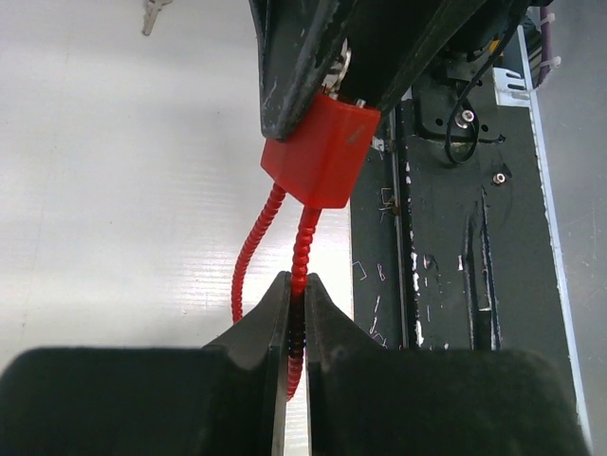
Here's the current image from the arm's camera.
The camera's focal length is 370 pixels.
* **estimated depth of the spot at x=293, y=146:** 0.108 m
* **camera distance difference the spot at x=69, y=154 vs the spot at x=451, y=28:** 0.130 m
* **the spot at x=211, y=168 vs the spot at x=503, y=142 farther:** the spot at x=503, y=142
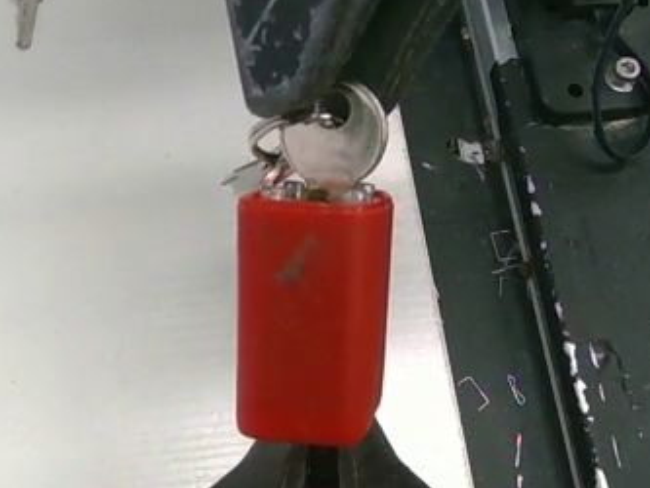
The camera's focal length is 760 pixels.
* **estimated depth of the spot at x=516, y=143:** 0.309 m
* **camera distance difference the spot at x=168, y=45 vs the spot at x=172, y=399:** 0.053 m
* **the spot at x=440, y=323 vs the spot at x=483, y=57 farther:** the spot at x=483, y=57
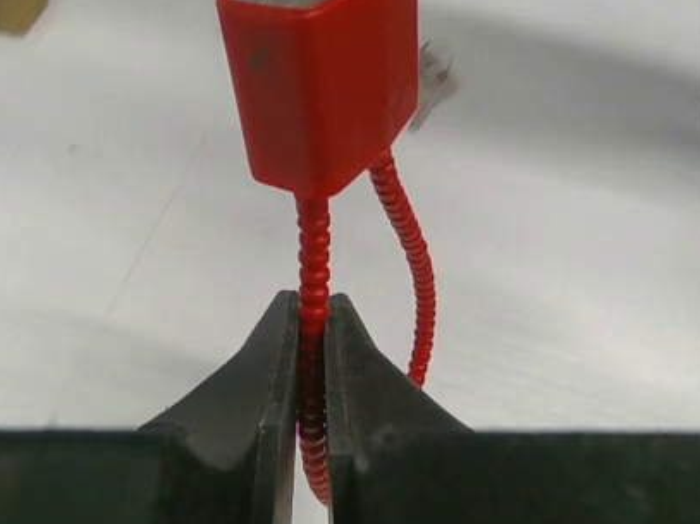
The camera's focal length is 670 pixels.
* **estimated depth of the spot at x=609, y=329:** 0.279 m
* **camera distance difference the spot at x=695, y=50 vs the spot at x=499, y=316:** 0.093 m
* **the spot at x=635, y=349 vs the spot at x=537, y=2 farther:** the spot at x=537, y=2
